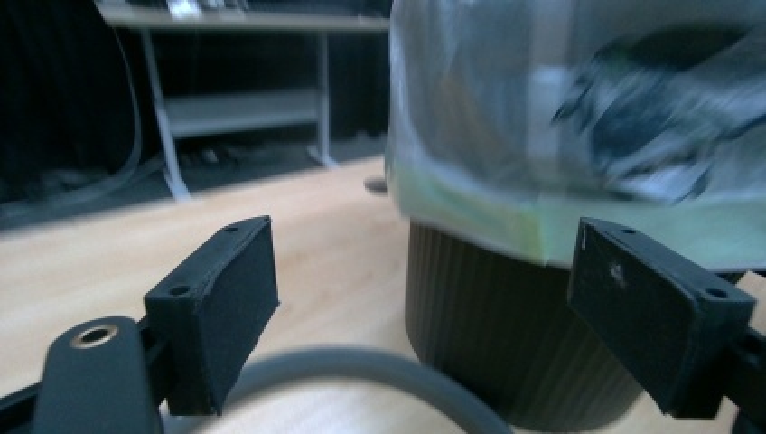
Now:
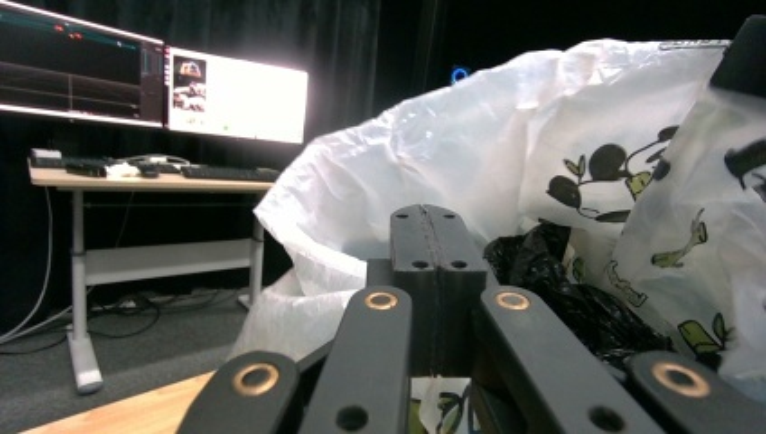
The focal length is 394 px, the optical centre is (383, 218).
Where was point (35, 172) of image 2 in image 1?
[105, 11]
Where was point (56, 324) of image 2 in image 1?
[153, 171]
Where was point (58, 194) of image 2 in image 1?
[130, 38]
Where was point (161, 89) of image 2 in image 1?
out of view
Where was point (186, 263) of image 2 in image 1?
[257, 113]
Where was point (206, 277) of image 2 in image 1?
[276, 130]
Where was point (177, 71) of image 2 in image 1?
out of view
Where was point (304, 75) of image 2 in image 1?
out of view
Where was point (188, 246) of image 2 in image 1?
[257, 96]
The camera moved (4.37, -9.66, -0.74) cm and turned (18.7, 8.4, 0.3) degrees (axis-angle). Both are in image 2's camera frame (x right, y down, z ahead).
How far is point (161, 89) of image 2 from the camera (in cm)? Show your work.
Match in image 1: out of view, so can't triangulate
Estimated depth ~ 159.2 cm
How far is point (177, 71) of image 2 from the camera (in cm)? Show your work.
Match in image 1: out of view, so can't triangulate
Estimated depth ~ 161.2 cm
